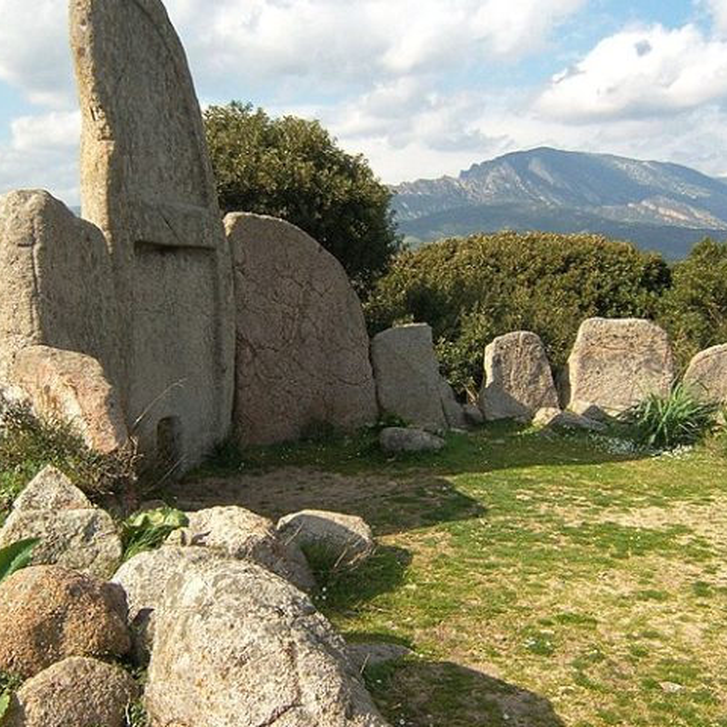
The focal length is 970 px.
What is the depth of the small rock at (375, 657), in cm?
538.1
